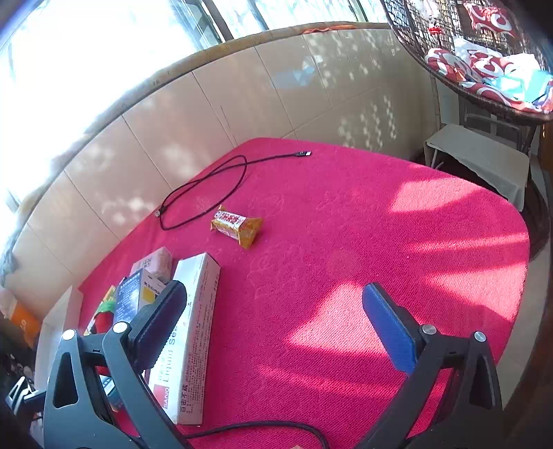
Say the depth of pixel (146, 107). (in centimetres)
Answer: 37.5
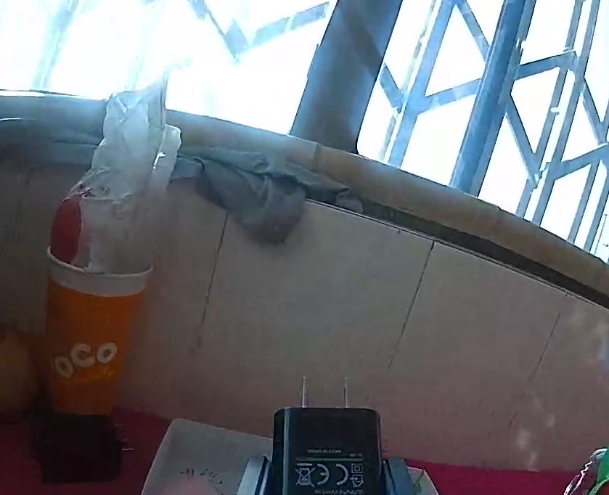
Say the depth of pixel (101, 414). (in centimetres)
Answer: 33.0
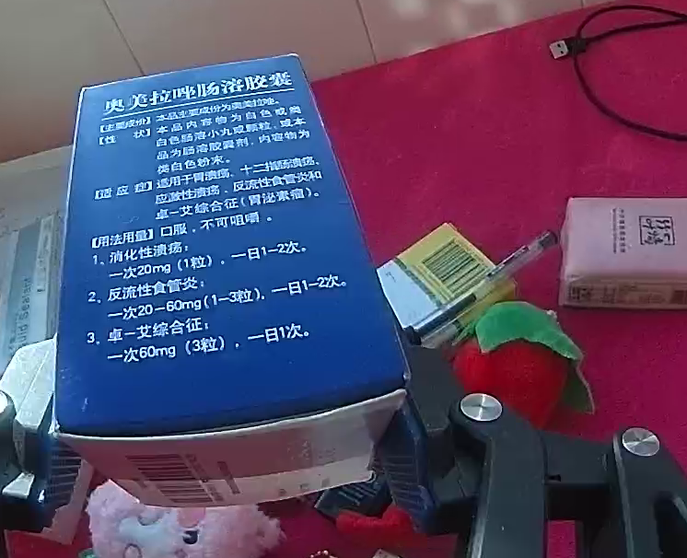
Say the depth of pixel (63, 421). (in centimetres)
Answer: 7.1
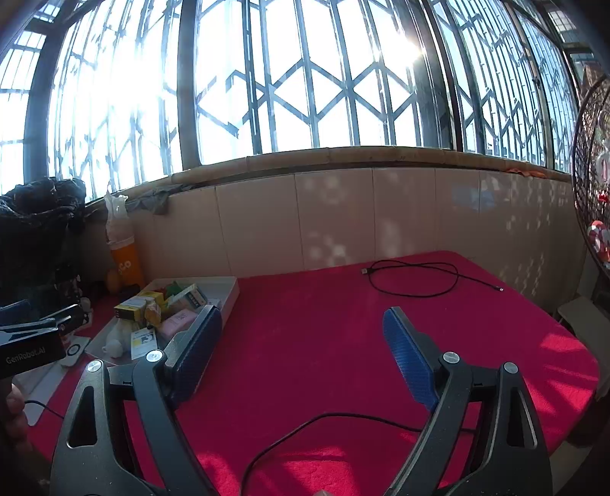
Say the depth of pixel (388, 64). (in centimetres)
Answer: 64.7
